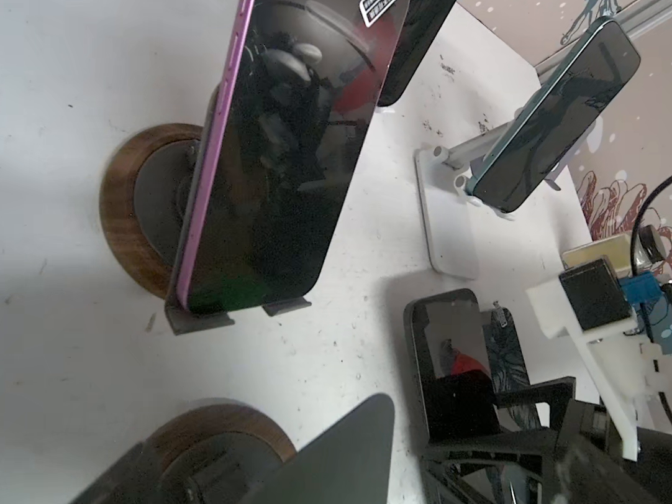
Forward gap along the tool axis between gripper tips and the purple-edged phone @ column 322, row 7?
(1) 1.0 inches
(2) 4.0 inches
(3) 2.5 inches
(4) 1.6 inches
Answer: 2
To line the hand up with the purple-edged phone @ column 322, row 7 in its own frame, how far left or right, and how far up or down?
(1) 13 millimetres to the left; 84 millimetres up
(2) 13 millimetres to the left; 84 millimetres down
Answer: 1
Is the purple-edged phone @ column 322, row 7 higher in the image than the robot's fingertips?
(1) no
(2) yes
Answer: 2
